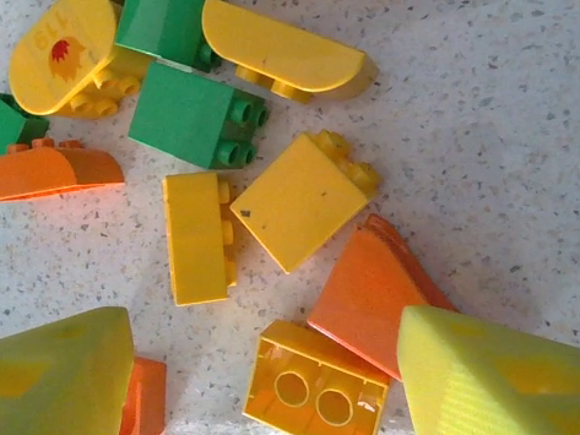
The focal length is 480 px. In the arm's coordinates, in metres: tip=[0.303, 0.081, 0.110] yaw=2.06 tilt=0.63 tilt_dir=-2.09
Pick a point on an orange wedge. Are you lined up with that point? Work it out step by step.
Orange wedge: pixel (372, 288)
Spot straight below the gripper: (339, 269)
Offset right in the image ≈ 0.011 m
Offset up in the image ≈ -0.006 m
Image right, in the arm's axes = (cos(yaw), sin(yaw)) = (cos(2.06), sin(2.06)) = (-0.470, 0.883)
Image up, in the arm's axes = (-sin(yaw), cos(yaw)) = (-0.883, -0.470)
Move = offset right × image right + offset up × image up = 0.011 × (-0.470, 0.883) + (-0.006) × (-0.883, -0.470) = (0.000, 0.013) m
Target = tip + move = (0.303, 0.081) + (0.000, 0.013) = (0.303, 0.094) m
Length of the move = √(0.000² + 0.013²) = 0.013 m
Lined up (within 0.02 m)? 0.013 < 0.02, so yes
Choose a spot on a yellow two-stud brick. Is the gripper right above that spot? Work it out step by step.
Yellow two-stud brick: pixel (310, 392)
Spot straight below the gripper: (339, 269)
Offset right in the image ≈ -0.015 m
Offset up in the image ≈ -0.047 m
Image right, in the arm's axes = (cos(yaw), sin(yaw)) = (cos(2.06), sin(2.06)) = (-0.470, 0.883)
Image up, in the arm's axes = (-sin(yaw), cos(yaw)) = (-0.883, -0.470)
Move = offset right × image right + offset up × image up = -0.015 × (-0.470, 0.883) + (-0.047) × (-0.883, -0.470) = (0.049, 0.009) m
Target = tip + move = (0.303, 0.081) + (0.049, 0.009) = (0.352, 0.090) m
Length of the move = √(0.049² + 0.009²) = 0.050 m
Lined up (within 0.02 m)? 0.050 ≥ 0.02, so no
